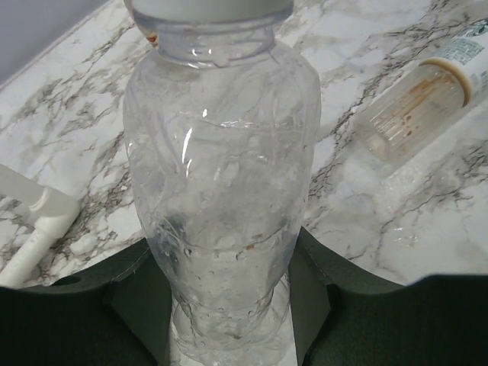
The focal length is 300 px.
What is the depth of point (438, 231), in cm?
25.9
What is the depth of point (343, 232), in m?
0.281
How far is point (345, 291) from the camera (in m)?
0.062
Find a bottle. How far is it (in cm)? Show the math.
Pixel: (402, 122)
Edge pixels: (415, 69), (452, 114)
Apparent span = sqrt((452 - 415)^2 + (114 - 69)^2) = 58 px
Physical span: about 5.0 cm
Distance = focal length * physical span / apparent span = 300 * 5.0 / 58 = 25.9 cm
